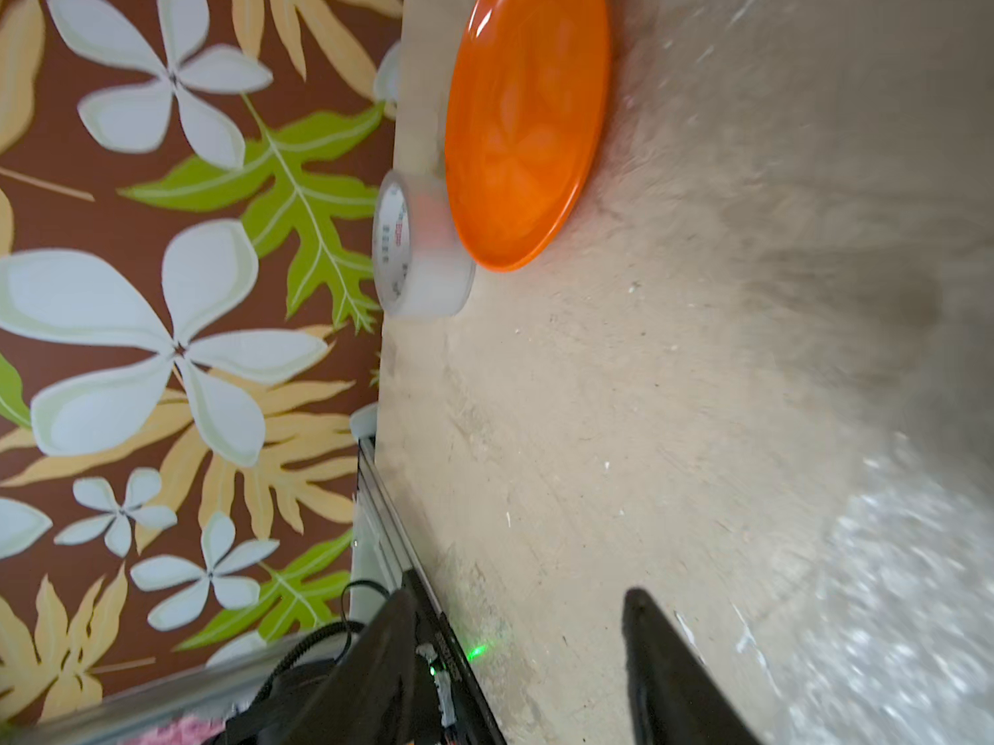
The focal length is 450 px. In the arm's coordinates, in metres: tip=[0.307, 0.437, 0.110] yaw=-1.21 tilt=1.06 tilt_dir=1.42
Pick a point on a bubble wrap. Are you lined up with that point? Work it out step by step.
Bubble wrap: pixel (979, 639)
Spot straight below the gripper: (766, 522)
Gap right in the image ≈ 0.051 m
Gap up in the image ≈ -0.011 m
Image right, in the arm's axes = (cos(yaw), sin(yaw)) = (cos(-1.21), sin(-1.21)) = (0.353, -0.936)
Image up, in the arm's axes = (-sin(yaw), cos(yaw)) = (0.936, 0.353)
Move = gap right × image right + gap up × image up = 0.051 × (0.353, -0.936) + (-0.011) × (0.936, 0.353) = (0.008, -0.052) m
Goal = tip + move = (0.307, 0.437) + (0.008, -0.052) = (0.315, 0.385) m
Distance to move = √(0.008² + (-0.052)²) = 0.053 m
Lined up (within 0.02 m)? 0.053 ≥ 0.02, so no
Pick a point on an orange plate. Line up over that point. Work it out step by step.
Orange plate: pixel (533, 64)
Spot straight below the gripper: (766, 522)
Gap right in the image ≈ -0.108 m
Gap up in the image ≈ 0.187 m
Image right, in the arm's axes = (cos(yaw), sin(yaw)) = (cos(-1.21), sin(-1.21)) = (0.353, -0.936)
Image up, in the arm's axes = (-sin(yaw), cos(yaw)) = (0.936, 0.353)
Move = gap right × image right + gap up × image up = -0.108 × (0.353, -0.936) + 0.187 × (0.936, 0.353) = (0.137, 0.167) m
Goal = tip + move = (0.307, 0.437) + (0.137, 0.167) = (0.444, 0.604) m
Distance to move = √(0.137² + 0.167²) = 0.216 m
Lined up before the move (within 0.02 m)? 0.216 ≥ 0.02, so no
